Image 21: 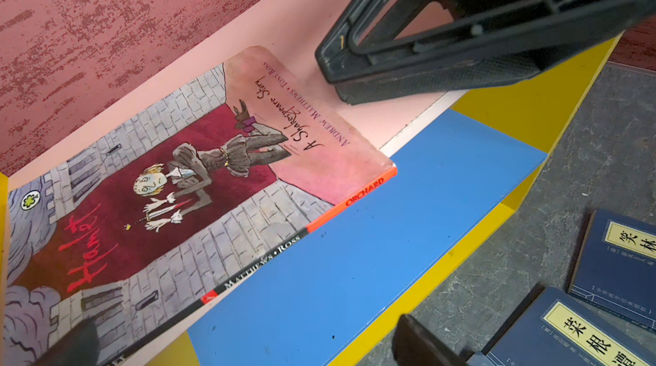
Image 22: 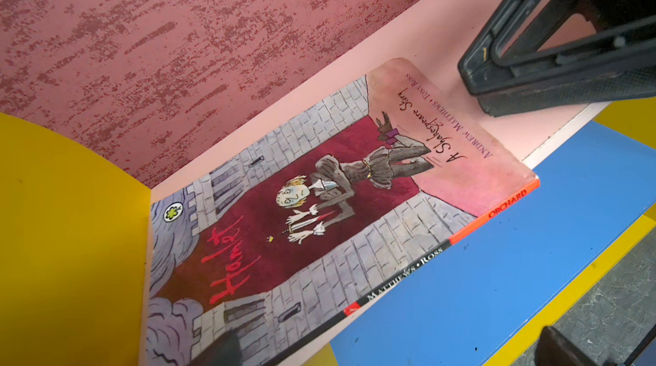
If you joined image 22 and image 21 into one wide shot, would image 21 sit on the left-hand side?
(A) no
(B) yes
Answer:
(A)
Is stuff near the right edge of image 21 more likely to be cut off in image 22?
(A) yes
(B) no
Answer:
(A)
